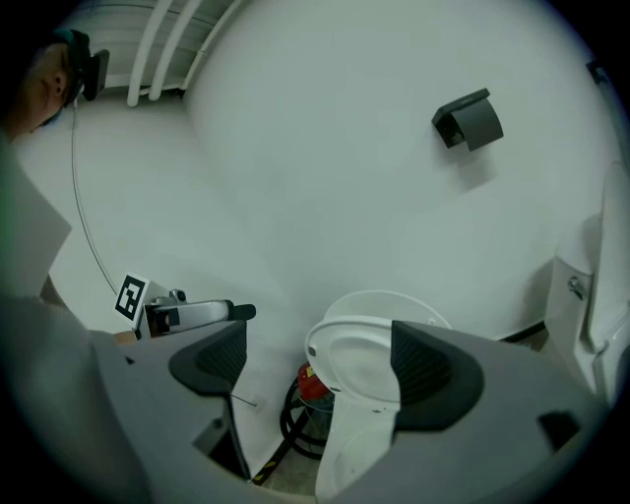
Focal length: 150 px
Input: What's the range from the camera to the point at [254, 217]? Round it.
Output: Looks like 79 cm.
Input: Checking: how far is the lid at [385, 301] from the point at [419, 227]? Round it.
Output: Best guess: 32 cm.
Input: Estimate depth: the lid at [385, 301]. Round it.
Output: Roughly 27 cm.
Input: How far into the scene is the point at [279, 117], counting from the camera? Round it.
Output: About 49 cm.
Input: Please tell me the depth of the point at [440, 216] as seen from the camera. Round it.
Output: Its depth is about 38 cm.
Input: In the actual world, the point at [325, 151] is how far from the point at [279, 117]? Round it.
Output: It comes to 27 cm.
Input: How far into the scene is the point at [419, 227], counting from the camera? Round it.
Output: Looks like 43 cm.
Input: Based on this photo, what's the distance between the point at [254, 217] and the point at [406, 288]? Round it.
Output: They're about 83 cm apart.
